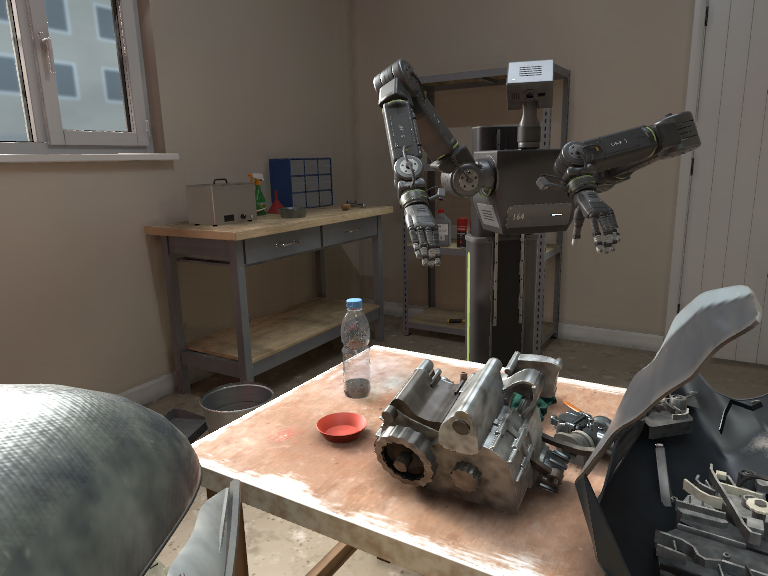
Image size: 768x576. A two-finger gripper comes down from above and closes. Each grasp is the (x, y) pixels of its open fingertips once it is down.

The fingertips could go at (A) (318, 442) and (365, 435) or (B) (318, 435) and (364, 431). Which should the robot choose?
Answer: A

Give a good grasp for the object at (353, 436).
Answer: [[318, 442], [366, 439]]

